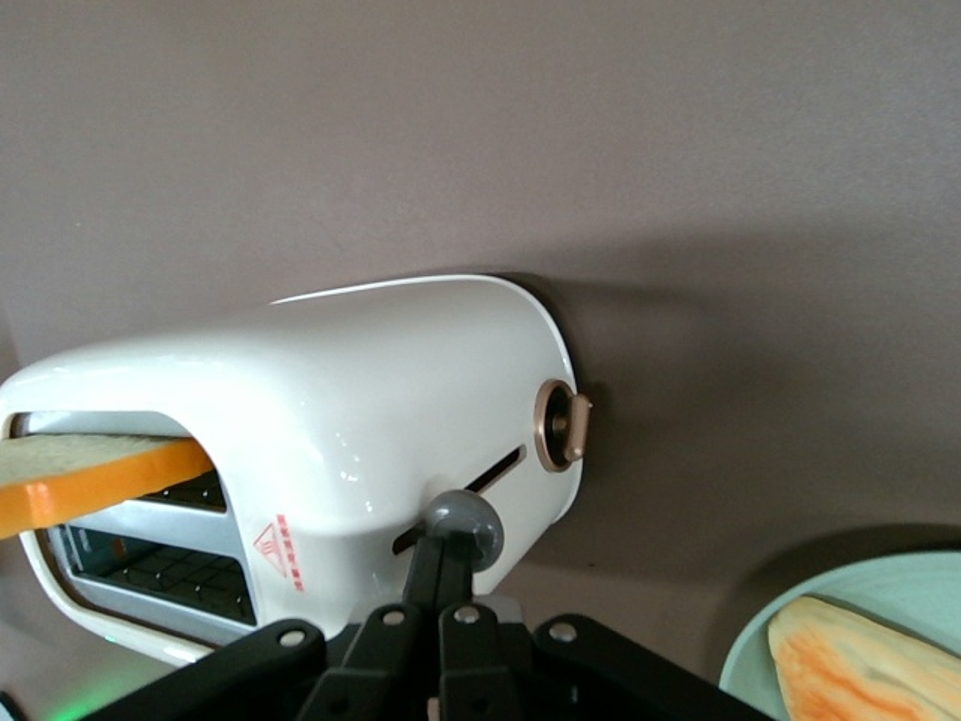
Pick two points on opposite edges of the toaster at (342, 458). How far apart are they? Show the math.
Actual size ~ 25.7 cm
Opposite edges: (21, 535), (585, 401)
Apparent size = sqrt((585 - 21)**2 + (535 - 401)**2) = 580 px
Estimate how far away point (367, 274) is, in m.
0.334
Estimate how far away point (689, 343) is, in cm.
25.6
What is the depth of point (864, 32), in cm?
20.2
